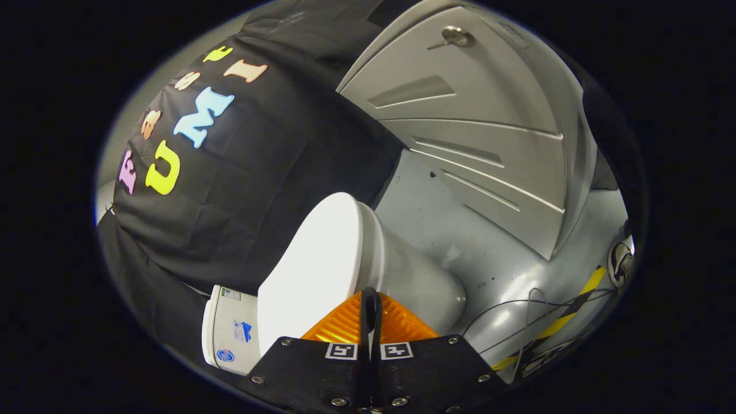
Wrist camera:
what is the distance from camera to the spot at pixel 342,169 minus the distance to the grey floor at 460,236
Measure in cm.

49.3 cm.

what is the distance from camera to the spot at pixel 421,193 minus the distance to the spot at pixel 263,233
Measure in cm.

-19.1 cm.

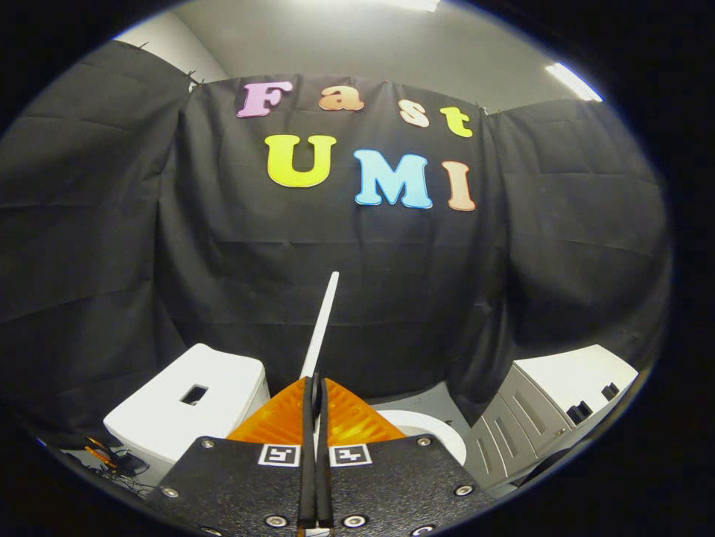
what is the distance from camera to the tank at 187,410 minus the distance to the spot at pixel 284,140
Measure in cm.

-75.7 cm.

